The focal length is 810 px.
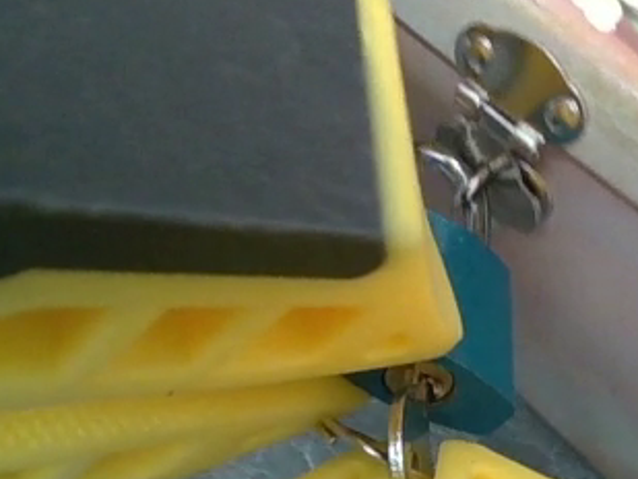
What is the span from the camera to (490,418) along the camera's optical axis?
0.094m

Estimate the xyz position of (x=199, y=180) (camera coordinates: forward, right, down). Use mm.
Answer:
(45, -6, -3)

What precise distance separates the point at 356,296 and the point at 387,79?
1.7cm

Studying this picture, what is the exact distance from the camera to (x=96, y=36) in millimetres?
44

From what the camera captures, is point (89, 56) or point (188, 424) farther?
point (188, 424)

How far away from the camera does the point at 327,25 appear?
61mm

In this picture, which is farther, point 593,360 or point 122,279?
point 593,360

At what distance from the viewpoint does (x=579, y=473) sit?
0.508 feet

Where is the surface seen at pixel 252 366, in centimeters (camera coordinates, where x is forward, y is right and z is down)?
(6.8, -0.5, 1.0)

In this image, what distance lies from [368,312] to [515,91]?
0.059 m

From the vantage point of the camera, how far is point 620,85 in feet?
0.320

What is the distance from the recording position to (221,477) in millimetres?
153

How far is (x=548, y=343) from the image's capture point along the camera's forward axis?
14.2 cm

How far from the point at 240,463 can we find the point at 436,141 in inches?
2.76

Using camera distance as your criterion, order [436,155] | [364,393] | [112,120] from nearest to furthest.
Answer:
[112,120], [364,393], [436,155]

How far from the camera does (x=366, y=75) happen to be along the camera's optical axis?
0.061m

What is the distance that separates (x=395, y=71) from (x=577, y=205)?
2.39 inches

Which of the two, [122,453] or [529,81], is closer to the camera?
[122,453]

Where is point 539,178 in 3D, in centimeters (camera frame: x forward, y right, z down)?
(11.8, 3.3, -0.9)

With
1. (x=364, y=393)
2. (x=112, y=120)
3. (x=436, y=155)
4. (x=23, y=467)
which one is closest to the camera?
(x=112, y=120)

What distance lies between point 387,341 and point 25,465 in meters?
0.032

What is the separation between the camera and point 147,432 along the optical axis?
3.01 inches

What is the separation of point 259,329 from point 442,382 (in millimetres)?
34
